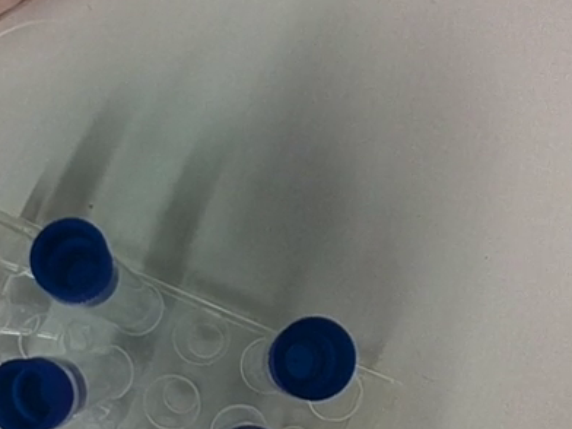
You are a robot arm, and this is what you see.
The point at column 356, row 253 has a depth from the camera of 6.6 in.
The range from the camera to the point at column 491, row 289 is 6.7 in.
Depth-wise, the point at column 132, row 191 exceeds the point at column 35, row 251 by 3.7 in.
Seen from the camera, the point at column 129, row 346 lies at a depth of 5.9 in.
